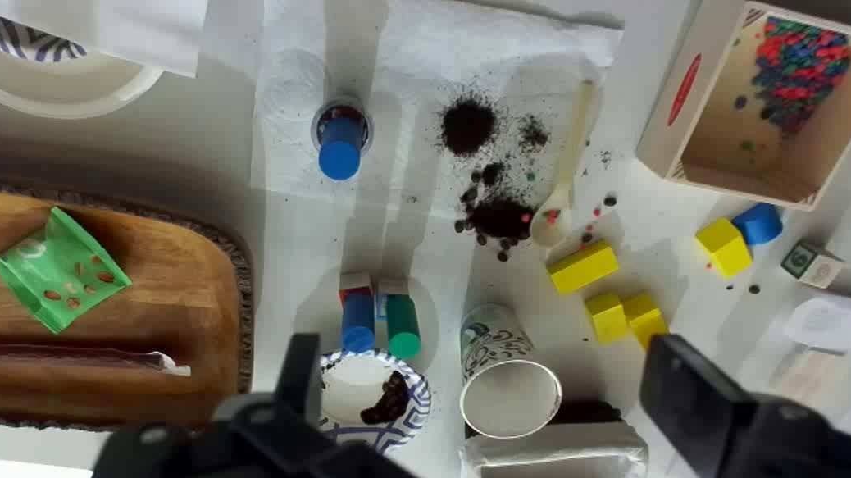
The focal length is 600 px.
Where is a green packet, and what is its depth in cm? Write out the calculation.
Pixel: (58, 270)
Edges: (28, 236), (90, 308)
Size in pixels = √((90 - 28)² + (308 - 236)²) = 95 px
True size ≈ 8.1 cm
Depth = focal length × true size / size in pixels = 600 × 8.1 / 95 = 51.2 cm
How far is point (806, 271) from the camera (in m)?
0.551
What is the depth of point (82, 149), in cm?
52.0
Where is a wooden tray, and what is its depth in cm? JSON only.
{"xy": [182, 296], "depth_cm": 57.8}
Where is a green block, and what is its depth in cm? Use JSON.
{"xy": [404, 325], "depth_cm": 52.0}
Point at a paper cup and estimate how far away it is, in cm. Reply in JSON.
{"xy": [497, 341], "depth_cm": 53.2}
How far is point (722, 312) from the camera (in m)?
0.606
